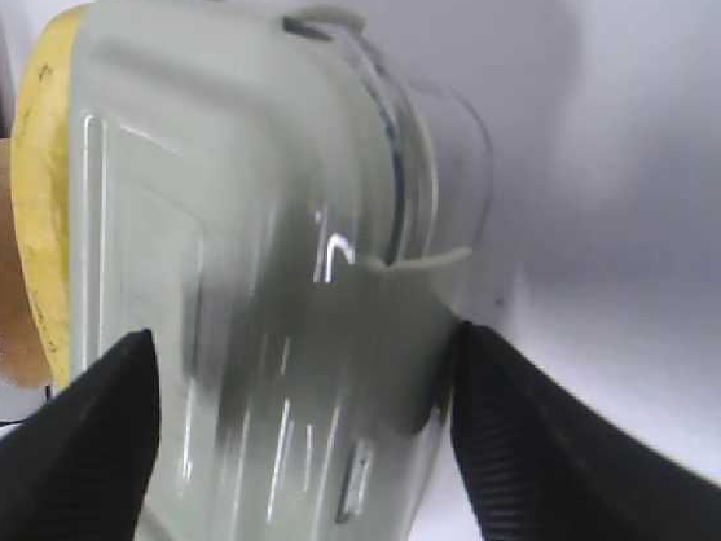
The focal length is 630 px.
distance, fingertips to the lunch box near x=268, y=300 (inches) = 0.9
